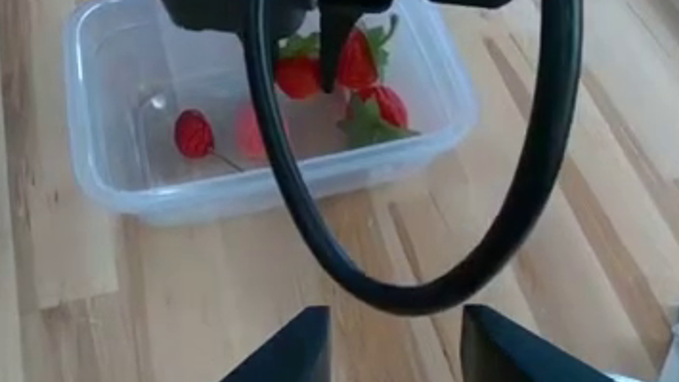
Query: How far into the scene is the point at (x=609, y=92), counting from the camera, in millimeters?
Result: The camera sees the point at (x=609, y=92) at a depth of 360 millimetres.
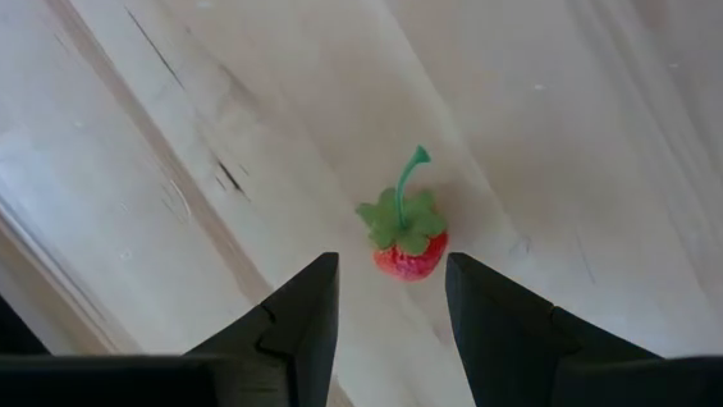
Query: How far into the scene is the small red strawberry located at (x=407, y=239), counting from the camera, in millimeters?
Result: The camera sees the small red strawberry located at (x=407, y=239) at a depth of 135 millimetres.
